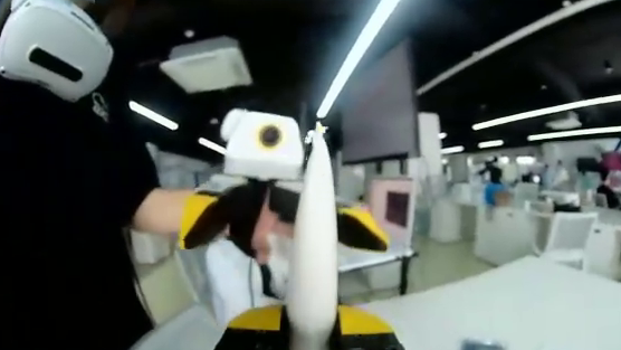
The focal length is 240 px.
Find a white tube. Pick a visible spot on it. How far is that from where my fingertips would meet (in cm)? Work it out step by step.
Where the fingertips would meet: pixel (332, 295), depth ≈ 12.8 cm
White tube: pixel (312, 290), depth ≈ 10.0 cm
Ahead = object depth - fingertip depth = 10.0 - 12.8 = -2.8 cm
Right of the fingertips ≈ -1.2 cm
Down from the fingertips ≈ -1.5 cm
Straight-line distance = √(ahead² + right² + down²) = √((-2.8)² + (-1.2)² + (-1.5)²) = 3.4 cm
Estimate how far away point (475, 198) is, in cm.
273.4
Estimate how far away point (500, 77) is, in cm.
257.5
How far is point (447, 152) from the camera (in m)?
4.65
